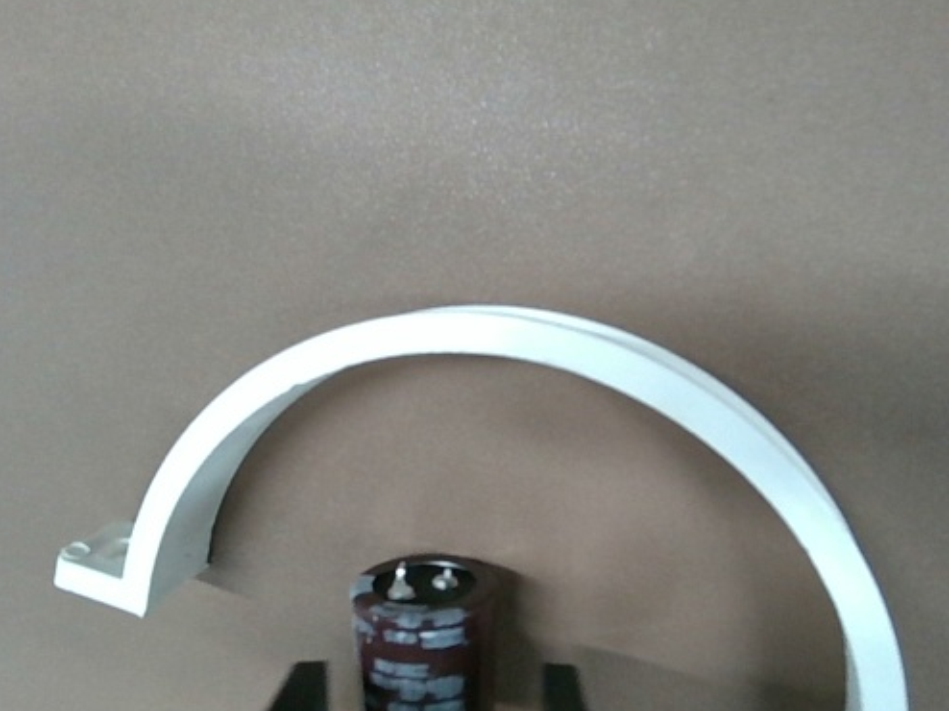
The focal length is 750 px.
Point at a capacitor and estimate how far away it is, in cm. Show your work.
Location: (423, 608)
Endpoints: (362, 684), (492, 684)
Apparent size = 492 - 362 = 130 px
Actual size ≈ 2.7 cm
Distance = focal length · actual size / apparent size = 750 · 2.7 / 130 = 15.6 cm
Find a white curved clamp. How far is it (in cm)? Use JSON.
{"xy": [141, 560], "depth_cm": 16.1}
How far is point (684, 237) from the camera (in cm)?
13.7
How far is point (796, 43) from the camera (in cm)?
12.4
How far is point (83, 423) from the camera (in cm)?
18.6
